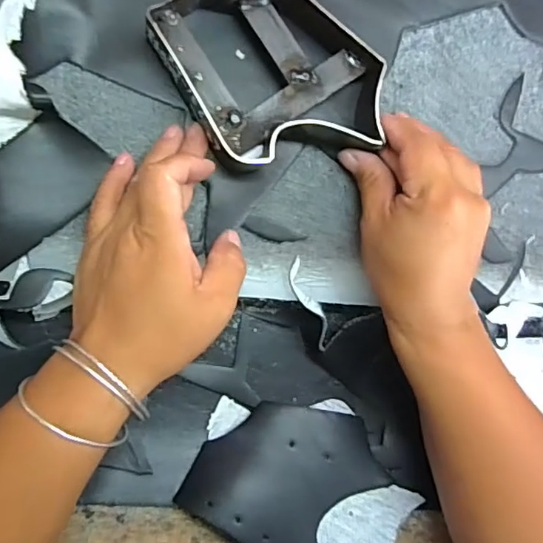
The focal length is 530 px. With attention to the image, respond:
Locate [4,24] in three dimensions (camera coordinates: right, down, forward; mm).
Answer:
(-147, -137, 278)

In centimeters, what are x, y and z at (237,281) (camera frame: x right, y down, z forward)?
(-2.0, 0.5, 30.2)

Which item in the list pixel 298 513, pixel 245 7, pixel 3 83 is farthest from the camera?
pixel 298 513

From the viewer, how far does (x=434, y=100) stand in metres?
0.371

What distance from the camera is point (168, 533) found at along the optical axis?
356 mm

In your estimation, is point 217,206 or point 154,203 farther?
point 217,206

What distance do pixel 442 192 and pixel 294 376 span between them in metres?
0.171

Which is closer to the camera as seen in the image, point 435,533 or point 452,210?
point 452,210

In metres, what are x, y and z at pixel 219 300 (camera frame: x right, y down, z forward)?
(-0.029, 0.016, 0.291)

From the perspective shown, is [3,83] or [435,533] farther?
[435,533]

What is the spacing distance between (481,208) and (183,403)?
0.231 m

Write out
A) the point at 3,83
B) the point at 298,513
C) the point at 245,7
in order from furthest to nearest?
the point at 298,513 > the point at 245,7 > the point at 3,83

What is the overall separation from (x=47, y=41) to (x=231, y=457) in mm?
291

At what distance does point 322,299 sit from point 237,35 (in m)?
0.182

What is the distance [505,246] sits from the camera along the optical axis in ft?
1.258

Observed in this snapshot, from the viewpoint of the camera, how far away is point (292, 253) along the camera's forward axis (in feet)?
1.153

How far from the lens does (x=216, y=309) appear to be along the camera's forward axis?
11.40 inches

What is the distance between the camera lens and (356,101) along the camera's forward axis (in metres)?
0.353

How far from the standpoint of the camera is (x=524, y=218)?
38.7 cm

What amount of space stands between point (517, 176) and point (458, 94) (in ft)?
0.240

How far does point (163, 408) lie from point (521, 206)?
0.292m

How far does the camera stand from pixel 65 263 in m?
0.320

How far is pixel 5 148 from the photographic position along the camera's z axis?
29.5cm
